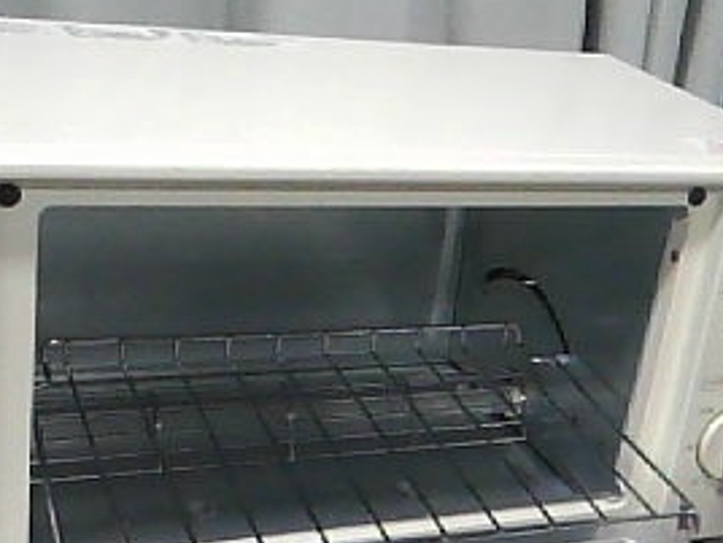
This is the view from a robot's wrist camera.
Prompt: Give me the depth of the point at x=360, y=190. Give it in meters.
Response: About 0.471 m.

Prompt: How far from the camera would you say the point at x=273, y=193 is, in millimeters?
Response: 462 mm or so.

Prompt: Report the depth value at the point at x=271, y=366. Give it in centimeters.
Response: 68.3 cm.

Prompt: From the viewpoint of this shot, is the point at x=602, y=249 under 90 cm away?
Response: Yes

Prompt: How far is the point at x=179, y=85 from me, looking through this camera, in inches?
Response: About 21.0 in.

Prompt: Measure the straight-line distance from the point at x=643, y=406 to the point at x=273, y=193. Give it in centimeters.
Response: About 20.7 cm.

